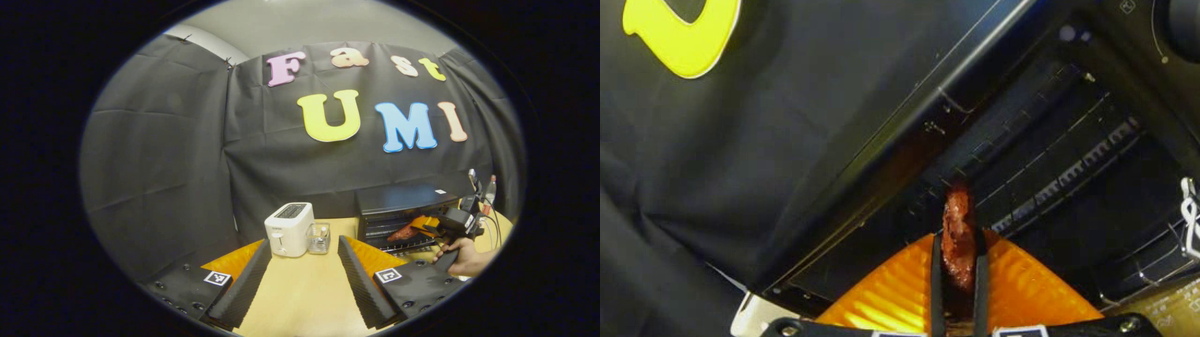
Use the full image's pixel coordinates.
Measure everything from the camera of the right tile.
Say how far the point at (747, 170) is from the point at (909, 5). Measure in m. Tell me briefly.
Straight-line distance, the point at (747, 170) to the point at (909, 5): 0.501m.

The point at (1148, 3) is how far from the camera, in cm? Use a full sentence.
From the lens, the point at (1148, 3) is about 7.2cm away.

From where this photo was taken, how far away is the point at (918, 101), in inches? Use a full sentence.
The camera sees the point at (918, 101) at a depth of 4.1in.

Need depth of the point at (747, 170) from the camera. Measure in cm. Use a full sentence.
In camera coordinates, the point at (747, 170) has a depth of 69.2cm.

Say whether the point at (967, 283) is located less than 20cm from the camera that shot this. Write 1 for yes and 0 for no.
1

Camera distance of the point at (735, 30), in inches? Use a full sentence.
The distance between the lens and the point at (735, 30) is 19.3in.

